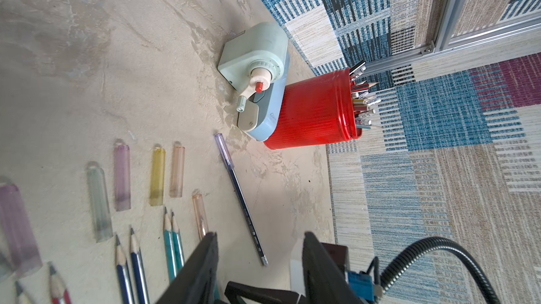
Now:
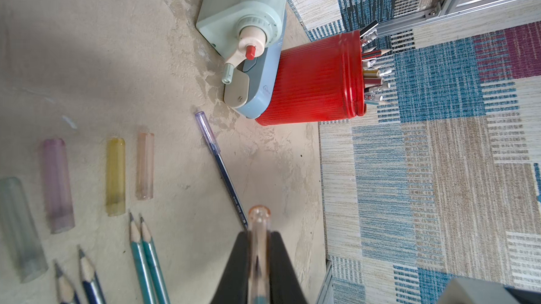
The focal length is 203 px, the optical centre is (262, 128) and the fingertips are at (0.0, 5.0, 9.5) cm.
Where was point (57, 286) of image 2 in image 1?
[115, 252]
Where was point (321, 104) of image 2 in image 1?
[320, 129]
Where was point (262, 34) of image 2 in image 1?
[268, 73]
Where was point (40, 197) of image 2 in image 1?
[112, 185]
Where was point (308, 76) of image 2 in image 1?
[308, 105]
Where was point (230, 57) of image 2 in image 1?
[243, 91]
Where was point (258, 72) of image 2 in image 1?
[266, 103]
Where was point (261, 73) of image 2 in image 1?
[268, 103]
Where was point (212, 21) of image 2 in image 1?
[230, 65]
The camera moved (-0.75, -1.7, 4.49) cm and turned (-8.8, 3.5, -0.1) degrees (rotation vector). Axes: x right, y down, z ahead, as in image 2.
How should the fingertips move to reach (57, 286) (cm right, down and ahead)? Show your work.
In image 1: (115, 252)
Lens distortion: small
With the camera's turn undone = (115, 252) rotated by (8.8, -3.5, 0.1) degrees = (108, 217)
Parallax in y = 217 − 286 = -69 px
Pixels from centre = 217 − 128 = 89 px
Depth = (focal length × move down − pixels from centre × move ahead) ÷ parallax = (203 × (-1.7) − 89 × 4.49) ÷ (-69) = (-345.1 − 399.61) ÷ (-69) = -744.71 ÷ (-69) = 10.8 cm
Right of the camera ≈ -10.9 cm
Down from the camera ≈ 8.0 cm
Offset = (right, down, depth) − fingertips = (-10.9, 8.0, 10.8) − (0.0, 5.0, 9.5) = (-10.9, 3.0, 1.3) cm
Is that point where the fingertips would close? no
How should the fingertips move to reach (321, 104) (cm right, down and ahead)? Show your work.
In image 1: (320, 129)
Lens distortion: small
With the camera's turn undone = (320, 129) rotated by (8.8, -3.5, 0.1) degrees = (307, 98)
Parallax in x = 307 − 321 = -14 px
Pixels from centre = 307 − 262 = 45 px
Depth = (focal length × move right − pixels from centre × move ahead) ÷ parallax = (203 × (-0.75) − 45 × 4.49) ÷ (-14) = (-152.25 − 202.05) ÷ (-14) = -354.3 ÷ (-14) = 25.3 cm
Right of the camera ≈ 7.3 cm
Down from the camera ≈ -2.7 cm
Offset = (right, down, depth) − fingertips = (7.3, -2.7, 25.3) − (0.0, 5.0, 9.5) = (7.3, -7.7, 15.8) cm
Is that point where the fingertips would close? no
